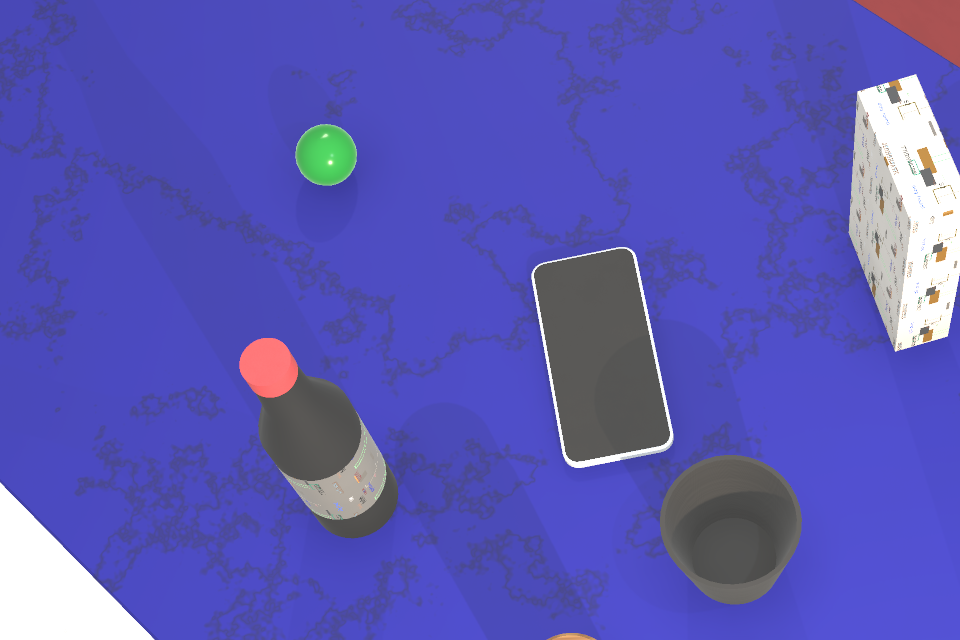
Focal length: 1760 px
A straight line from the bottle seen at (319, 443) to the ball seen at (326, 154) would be 29 cm long.
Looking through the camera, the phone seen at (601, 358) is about 121 cm away.
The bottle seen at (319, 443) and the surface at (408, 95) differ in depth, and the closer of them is the bottle seen at (319, 443).
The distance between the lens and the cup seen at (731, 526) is 115 cm.
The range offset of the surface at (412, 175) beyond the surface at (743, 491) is 19 cm.
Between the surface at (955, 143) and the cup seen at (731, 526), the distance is 33 cm.
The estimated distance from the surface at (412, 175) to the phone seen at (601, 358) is 21 cm.
